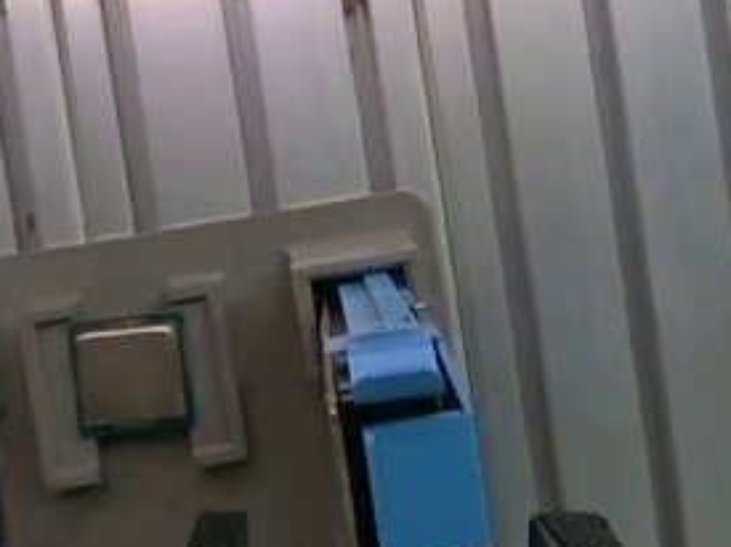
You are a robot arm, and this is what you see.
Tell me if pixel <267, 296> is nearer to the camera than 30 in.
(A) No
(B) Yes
B
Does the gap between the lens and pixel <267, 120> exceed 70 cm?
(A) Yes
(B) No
B
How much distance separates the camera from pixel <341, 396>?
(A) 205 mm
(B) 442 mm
A
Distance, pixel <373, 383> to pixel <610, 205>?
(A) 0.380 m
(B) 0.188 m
B
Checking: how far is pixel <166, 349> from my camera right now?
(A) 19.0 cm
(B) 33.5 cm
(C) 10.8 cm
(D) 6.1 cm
B
